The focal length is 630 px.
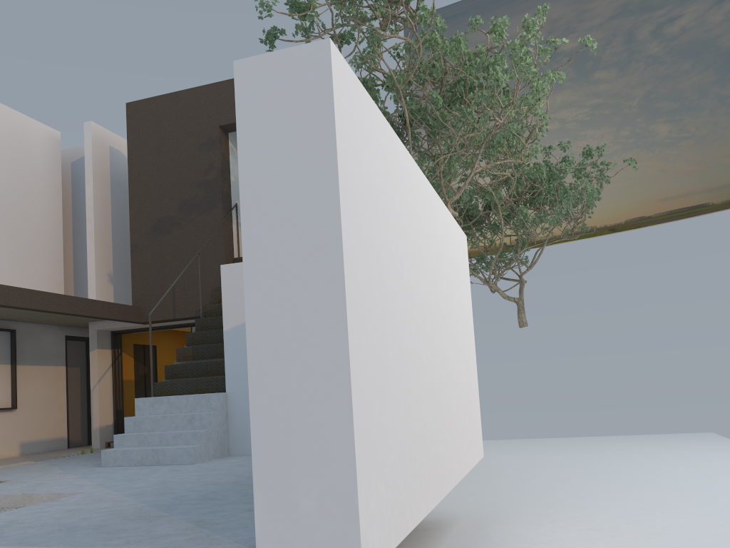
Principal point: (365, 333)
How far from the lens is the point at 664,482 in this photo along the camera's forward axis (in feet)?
26.3

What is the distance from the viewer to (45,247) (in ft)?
36.3

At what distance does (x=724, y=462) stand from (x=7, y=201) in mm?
11989

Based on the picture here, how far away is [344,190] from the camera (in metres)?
2.82

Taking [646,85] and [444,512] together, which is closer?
[444,512]

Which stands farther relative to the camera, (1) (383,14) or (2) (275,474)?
(1) (383,14)

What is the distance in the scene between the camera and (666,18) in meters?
17.7

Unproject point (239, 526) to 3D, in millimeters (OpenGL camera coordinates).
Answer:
(-654, -1010, -3291)

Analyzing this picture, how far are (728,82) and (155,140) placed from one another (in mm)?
14780

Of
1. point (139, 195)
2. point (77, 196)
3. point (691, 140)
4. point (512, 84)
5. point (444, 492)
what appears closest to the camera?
point (444, 492)

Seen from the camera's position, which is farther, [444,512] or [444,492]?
[444,512]

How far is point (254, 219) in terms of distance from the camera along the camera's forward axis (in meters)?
2.87

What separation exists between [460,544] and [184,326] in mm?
6956

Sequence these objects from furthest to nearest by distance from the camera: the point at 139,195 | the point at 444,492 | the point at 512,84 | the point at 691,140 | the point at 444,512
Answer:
the point at 512,84, the point at 691,140, the point at 139,195, the point at 444,512, the point at 444,492

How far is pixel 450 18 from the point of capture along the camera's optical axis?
21.6 metres

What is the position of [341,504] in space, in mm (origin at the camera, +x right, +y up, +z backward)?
(-98, -719, -2657)

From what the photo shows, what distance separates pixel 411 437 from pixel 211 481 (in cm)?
221

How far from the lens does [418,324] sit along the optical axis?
160 inches

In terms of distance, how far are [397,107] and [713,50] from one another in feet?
41.5

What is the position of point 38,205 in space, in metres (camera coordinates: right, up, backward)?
(-5.70, 2.24, -11.00)

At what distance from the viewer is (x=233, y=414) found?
24.0 ft

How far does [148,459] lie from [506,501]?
409 cm

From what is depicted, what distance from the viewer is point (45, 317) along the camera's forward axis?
32.9 feet
